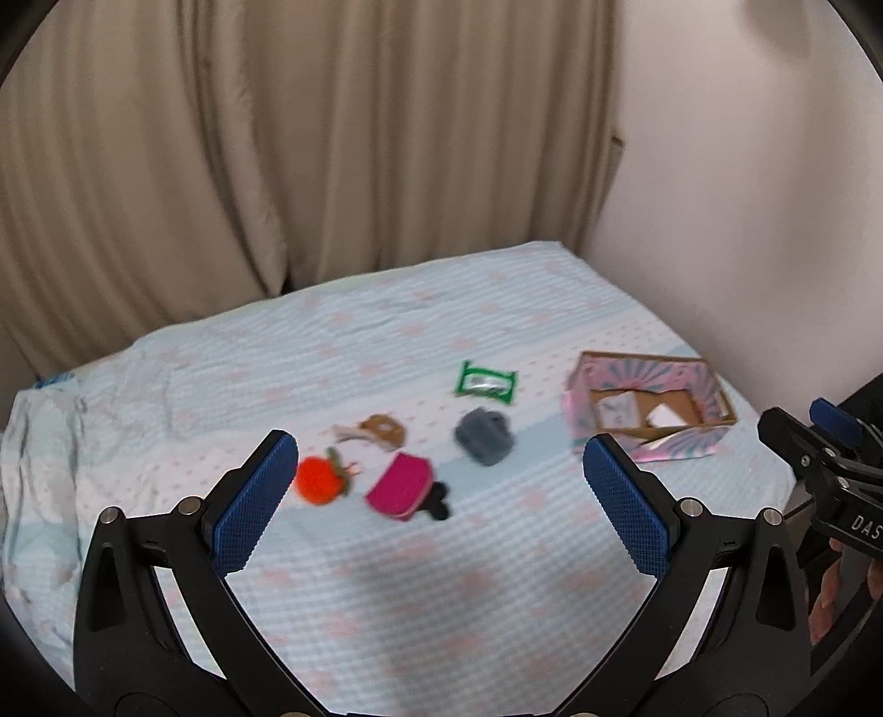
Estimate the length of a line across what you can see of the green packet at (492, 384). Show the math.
Actual size ≈ 10.4 cm
Endpoints: (458, 377), (515, 390)
Size in pixels = sqrt((515 - 458)^2 + (390 - 377)^2) = 58 px
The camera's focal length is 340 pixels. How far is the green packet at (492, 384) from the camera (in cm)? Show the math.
Depth = focal length * actual size / size in pixels = 340 * 10.4 / 58 = 61.0 cm
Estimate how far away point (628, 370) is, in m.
0.557
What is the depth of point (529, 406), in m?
0.586
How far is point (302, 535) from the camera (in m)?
0.395
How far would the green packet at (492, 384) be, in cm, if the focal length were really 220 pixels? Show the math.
Depth = focal length * actual size / size in pixels = 220 * 10.4 / 58 = 39.4 cm
